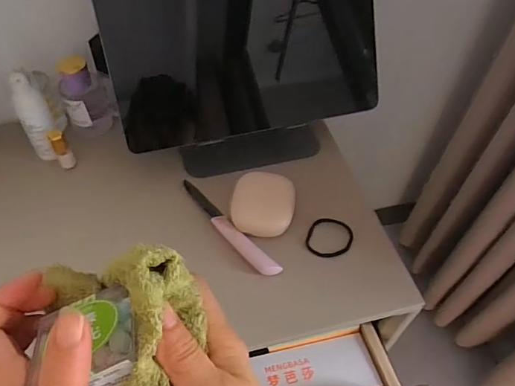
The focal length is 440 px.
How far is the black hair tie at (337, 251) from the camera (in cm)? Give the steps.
Edge pixels: (305, 238), (353, 238)
True size: about 5.2 cm
Size in the image = 353 - 305 = 48 px
Distance = focal length * true size / size in the image = 440 * 5.2 / 48 = 47.7 cm
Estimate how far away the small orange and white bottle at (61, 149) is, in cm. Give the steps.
Edge pixels: (52, 130), (71, 169)
True size: about 5.1 cm
Size in the image = sqrt((71 - 52)^2 + (169 - 130)^2) = 43 px
Distance = focal length * true size / size in the image = 440 * 5.1 / 43 = 52.2 cm
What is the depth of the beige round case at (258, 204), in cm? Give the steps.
Edge pixels: (262, 171), (262, 237)
True size: about 7.1 cm
Size in the image = 237 - 171 = 66 px
Distance = focal length * true size / size in the image = 440 * 7.1 / 66 = 47.3 cm
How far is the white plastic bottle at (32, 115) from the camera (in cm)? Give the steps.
Edge pixels: (12, 72), (55, 158)
True size: about 11.0 cm
Size in the image = sqrt((55 - 12)^2 + (158 - 72)^2) = 96 px
Distance = focal length * true size / size in the image = 440 * 11.0 / 96 = 50.4 cm
